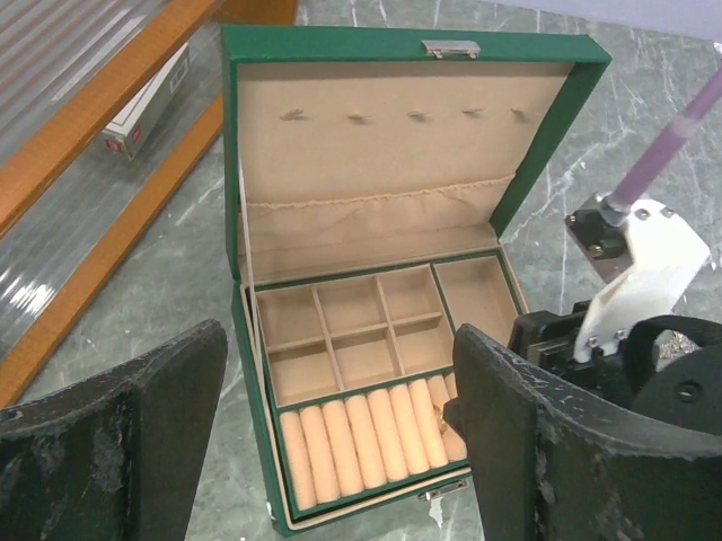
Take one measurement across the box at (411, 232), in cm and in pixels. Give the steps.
Physical size ≈ 28.3 cm
Endpoints: (407, 496), (415, 31)
Size in pixels = √((415 - 407)² + (496 - 31)²) = 465 px
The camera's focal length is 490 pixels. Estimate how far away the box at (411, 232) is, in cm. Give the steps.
Depth = focal length × physical size / size in pixels = 490 × 28.3 / 465 = 29.8 cm
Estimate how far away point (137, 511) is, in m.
0.09
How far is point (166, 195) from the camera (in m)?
0.40
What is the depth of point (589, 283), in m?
0.51
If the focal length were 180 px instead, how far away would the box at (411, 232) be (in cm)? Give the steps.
Depth = focal length × physical size / size in pixels = 180 × 28.3 / 465 = 11.0 cm
